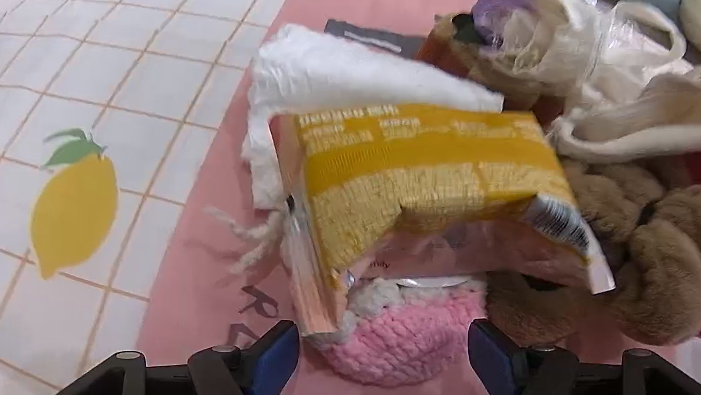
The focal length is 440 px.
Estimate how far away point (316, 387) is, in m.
0.17
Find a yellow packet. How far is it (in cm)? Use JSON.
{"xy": [396, 191], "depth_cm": 12.9}
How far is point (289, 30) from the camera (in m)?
0.20
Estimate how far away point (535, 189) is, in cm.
13.5
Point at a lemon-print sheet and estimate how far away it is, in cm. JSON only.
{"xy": [85, 33], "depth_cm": 22.2}
